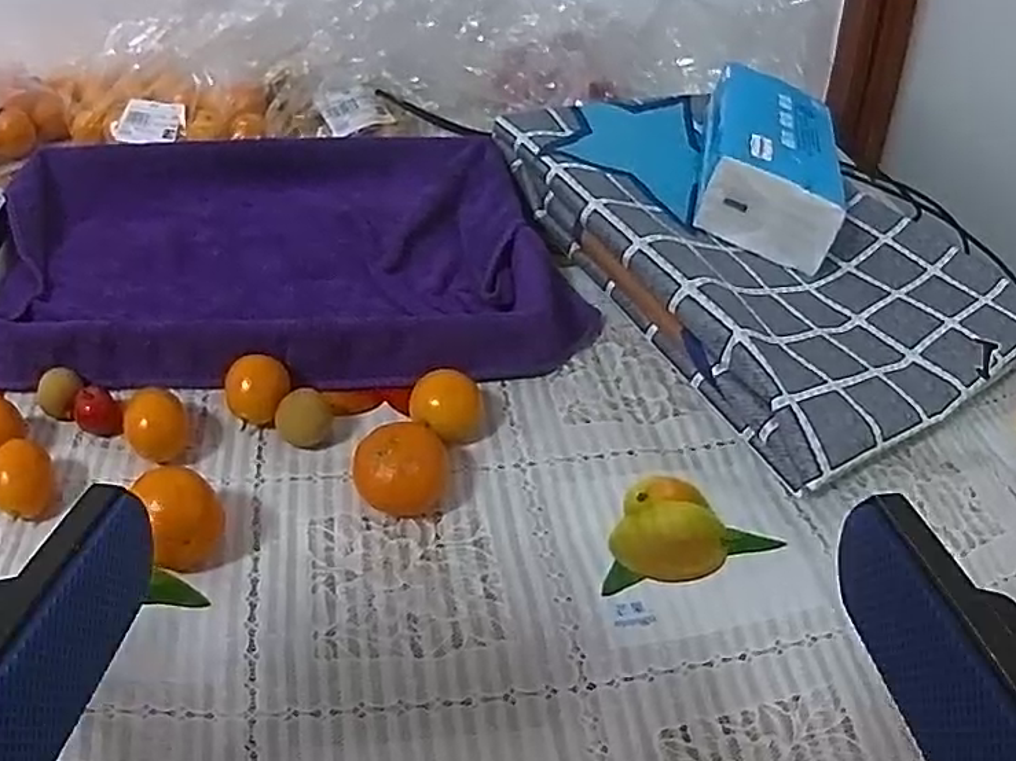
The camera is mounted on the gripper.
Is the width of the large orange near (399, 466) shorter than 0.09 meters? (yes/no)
Yes.
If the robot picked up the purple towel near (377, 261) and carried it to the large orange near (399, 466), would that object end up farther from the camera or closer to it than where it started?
closer
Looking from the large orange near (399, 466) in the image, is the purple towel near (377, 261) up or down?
up
